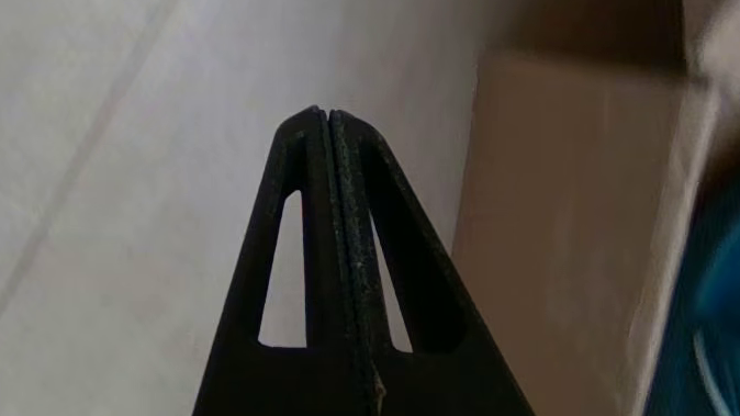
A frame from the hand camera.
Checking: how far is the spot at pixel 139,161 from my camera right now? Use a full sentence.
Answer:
Seen from the camera, the spot at pixel 139,161 lies at a depth of 287 millimetres.
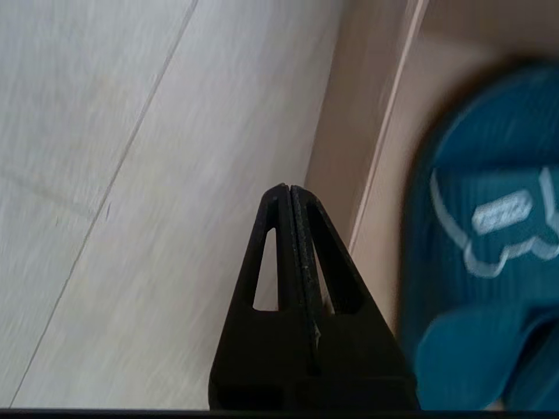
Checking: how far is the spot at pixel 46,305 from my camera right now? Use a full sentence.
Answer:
Seen from the camera, the spot at pixel 46,305 lies at a depth of 344 millimetres.
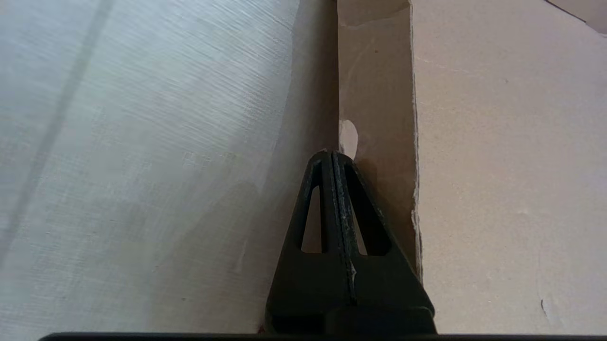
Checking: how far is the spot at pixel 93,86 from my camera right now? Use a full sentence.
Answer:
Seen from the camera, the spot at pixel 93,86 lies at a depth of 166 millimetres.
